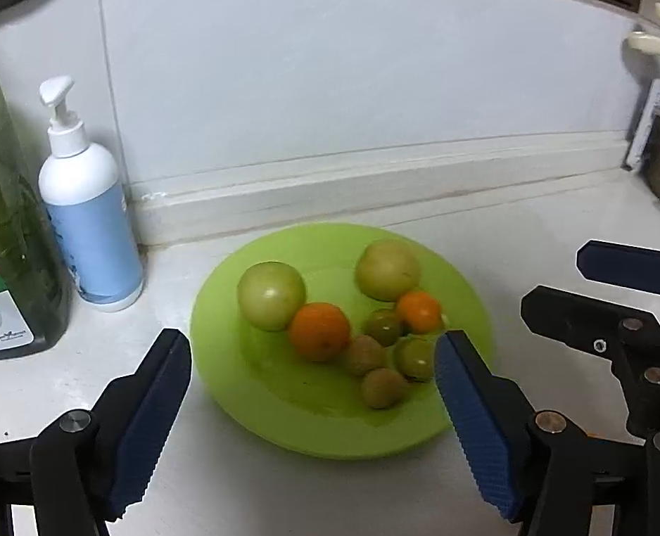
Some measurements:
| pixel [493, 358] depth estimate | 29.4 cm |
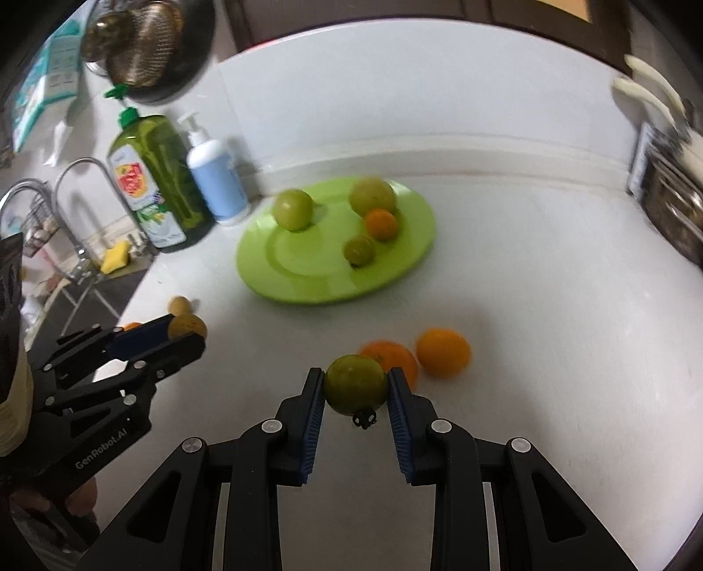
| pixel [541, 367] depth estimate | 16.6 cm |
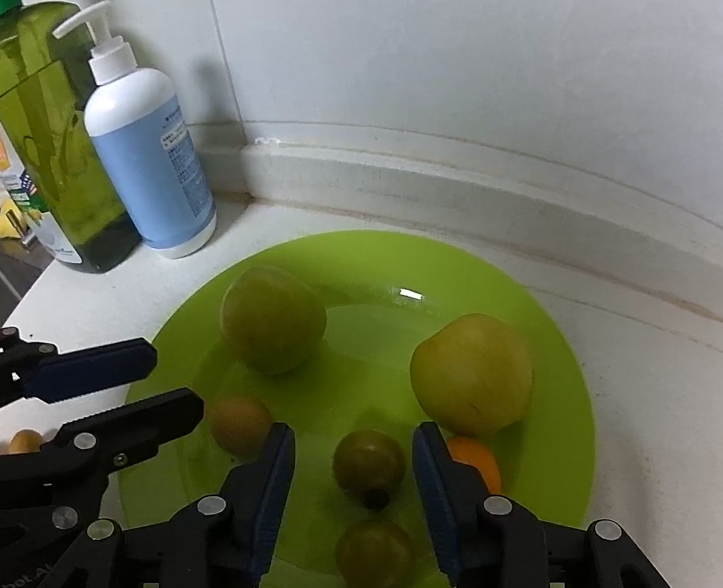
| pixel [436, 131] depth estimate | 21.8 cm |
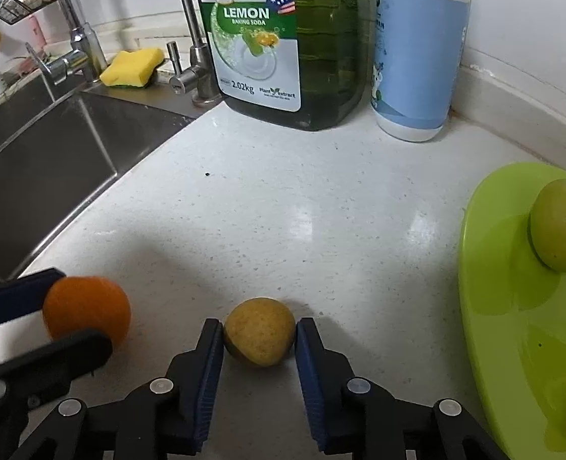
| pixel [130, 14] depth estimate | 38.6 cm |
